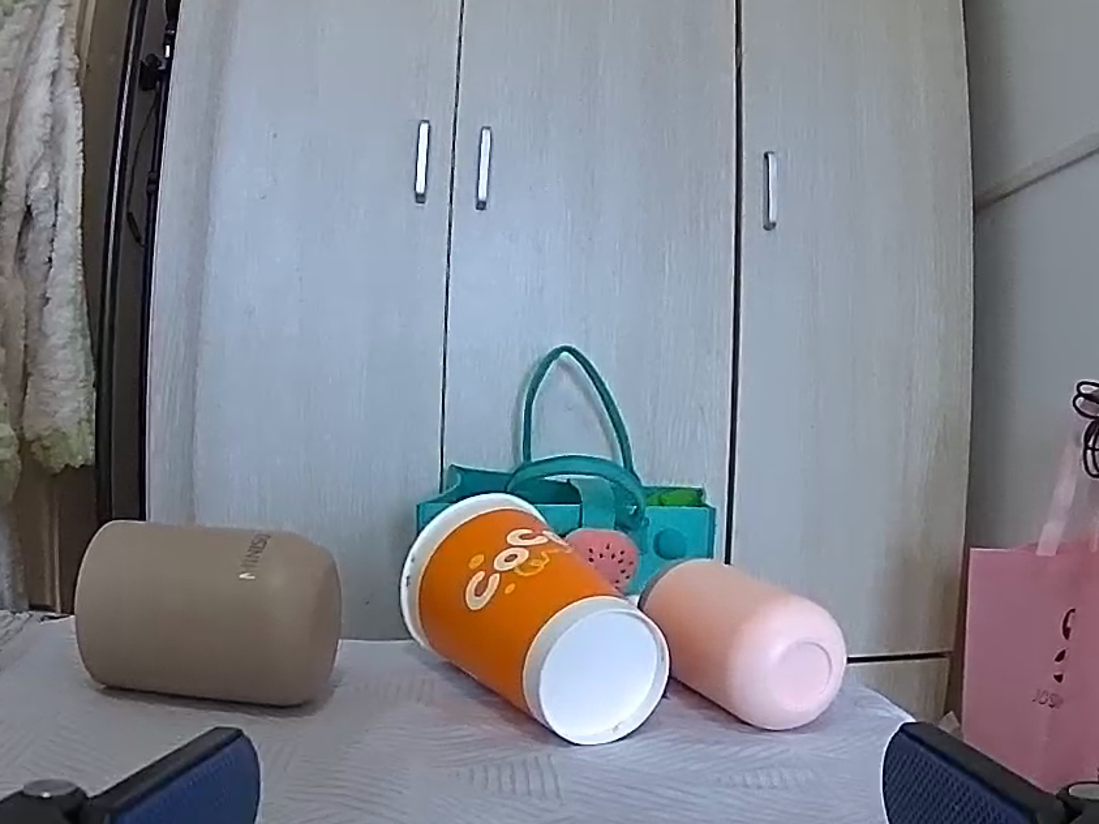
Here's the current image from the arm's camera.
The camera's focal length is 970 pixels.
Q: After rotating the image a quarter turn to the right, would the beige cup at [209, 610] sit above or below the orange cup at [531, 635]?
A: Above
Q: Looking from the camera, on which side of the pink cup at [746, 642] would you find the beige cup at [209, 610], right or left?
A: Left
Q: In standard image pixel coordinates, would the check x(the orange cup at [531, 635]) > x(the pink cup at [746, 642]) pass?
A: No
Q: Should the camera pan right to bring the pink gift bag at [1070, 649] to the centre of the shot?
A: Yes
